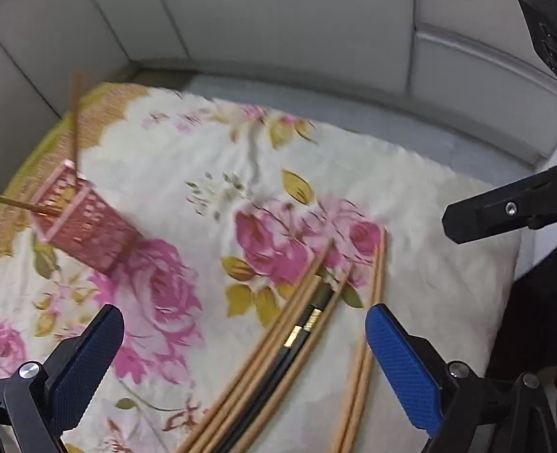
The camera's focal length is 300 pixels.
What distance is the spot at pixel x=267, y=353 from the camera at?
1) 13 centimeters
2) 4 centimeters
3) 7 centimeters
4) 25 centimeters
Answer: 4
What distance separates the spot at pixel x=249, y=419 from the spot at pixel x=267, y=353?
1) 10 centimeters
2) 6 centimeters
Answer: 2
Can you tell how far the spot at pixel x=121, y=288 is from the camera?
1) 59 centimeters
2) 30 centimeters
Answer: 2
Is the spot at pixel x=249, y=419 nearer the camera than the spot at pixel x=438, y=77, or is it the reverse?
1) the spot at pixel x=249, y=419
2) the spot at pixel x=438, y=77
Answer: 1
